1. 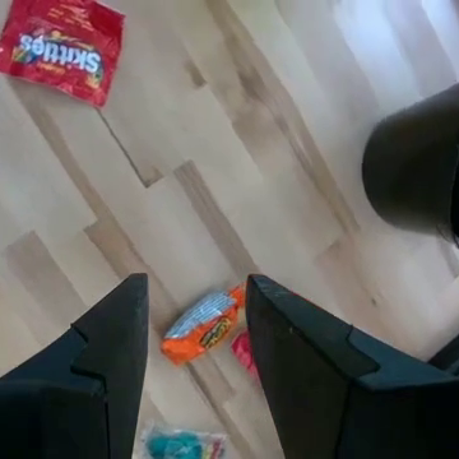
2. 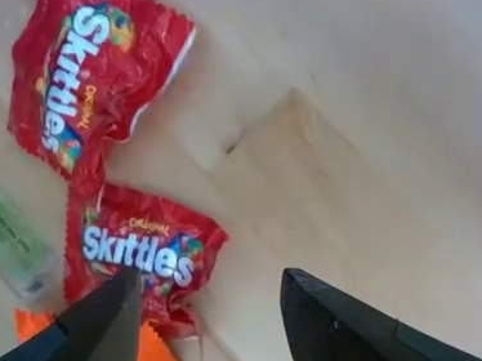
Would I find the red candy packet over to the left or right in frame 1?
left
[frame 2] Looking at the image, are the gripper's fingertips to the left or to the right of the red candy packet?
right
